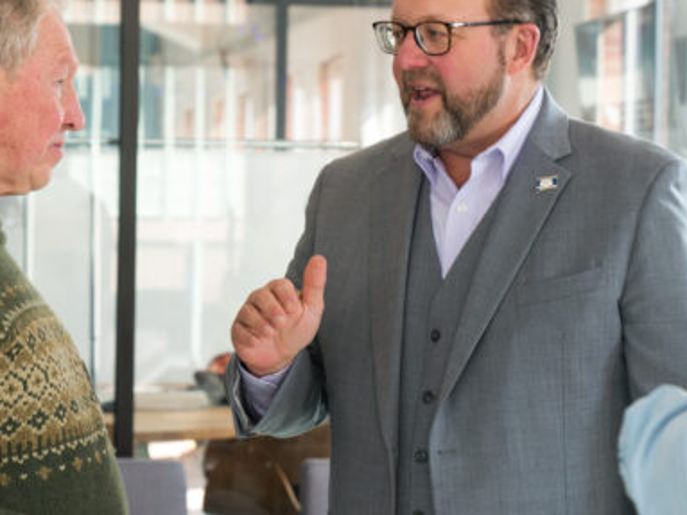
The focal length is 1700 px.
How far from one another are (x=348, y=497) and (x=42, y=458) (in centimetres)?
61

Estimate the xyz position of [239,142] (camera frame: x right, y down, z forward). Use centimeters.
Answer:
(-35, -39, 578)

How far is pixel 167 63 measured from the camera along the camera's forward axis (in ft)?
18.8

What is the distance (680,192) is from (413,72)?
0.46m

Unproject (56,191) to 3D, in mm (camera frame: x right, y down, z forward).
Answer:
(-951, -222, 5679)

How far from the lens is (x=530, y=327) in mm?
2399

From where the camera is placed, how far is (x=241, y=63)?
18.9 feet

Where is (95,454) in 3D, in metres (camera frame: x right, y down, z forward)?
(-0.31, 0.25, 2.18)

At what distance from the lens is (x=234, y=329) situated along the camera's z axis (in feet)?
8.00

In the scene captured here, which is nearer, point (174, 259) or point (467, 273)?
point (467, 273)

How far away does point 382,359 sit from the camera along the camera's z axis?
250cm

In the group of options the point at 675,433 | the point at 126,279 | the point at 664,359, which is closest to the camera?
the point at 675,433

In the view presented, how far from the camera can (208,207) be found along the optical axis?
18.9 ft

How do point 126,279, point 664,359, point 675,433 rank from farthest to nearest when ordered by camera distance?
point 126,279, point 664,359, point 675,433

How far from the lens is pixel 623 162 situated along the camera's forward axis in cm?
247

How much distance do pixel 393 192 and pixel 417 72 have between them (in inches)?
7.5

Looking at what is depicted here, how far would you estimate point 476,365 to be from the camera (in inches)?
95.0

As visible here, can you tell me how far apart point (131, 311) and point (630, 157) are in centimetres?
342

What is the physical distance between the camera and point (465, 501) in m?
2.37

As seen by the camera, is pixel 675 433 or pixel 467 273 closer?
pixel 675 433

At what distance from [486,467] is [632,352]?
260mm

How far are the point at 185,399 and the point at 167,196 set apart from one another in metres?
0.68
